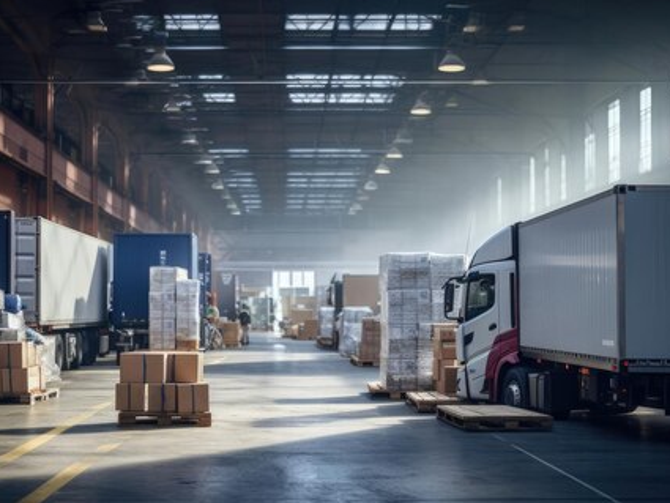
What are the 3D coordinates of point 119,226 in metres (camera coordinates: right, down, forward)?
(-9.98, -1.17, 48.51)

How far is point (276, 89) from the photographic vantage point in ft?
123

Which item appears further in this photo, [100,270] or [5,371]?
[100,270]

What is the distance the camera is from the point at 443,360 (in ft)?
58.8

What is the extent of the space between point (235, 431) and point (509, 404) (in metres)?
4.31

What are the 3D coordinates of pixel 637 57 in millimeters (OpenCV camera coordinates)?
(9151, -5870, 32465)

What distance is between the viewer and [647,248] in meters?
12.1

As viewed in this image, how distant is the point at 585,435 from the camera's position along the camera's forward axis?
13.0 meters

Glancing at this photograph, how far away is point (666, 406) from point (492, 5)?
54.3ft

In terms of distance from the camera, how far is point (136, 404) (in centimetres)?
1380

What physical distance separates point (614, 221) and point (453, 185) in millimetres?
50723

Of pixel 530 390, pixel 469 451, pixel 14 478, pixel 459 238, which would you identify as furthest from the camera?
pixel 459 238

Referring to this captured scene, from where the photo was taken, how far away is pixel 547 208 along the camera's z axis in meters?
45.1

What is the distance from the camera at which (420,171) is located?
57916mm

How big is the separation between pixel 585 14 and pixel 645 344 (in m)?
18.5

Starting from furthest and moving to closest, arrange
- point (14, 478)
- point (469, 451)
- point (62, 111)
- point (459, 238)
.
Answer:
point (459, 238) > point (62, 111) > point (469, 451) > point (14, 478)

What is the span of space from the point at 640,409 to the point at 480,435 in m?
4.77

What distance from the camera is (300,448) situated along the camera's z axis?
1166cm

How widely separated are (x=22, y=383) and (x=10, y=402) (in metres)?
0.41

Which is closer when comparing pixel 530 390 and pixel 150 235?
pixel 530 390

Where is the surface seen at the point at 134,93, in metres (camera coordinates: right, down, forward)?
(-7.51, -5.92, 39.43)

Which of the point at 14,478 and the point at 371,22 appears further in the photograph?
the point at 371,22

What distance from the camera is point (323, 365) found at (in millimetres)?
29327
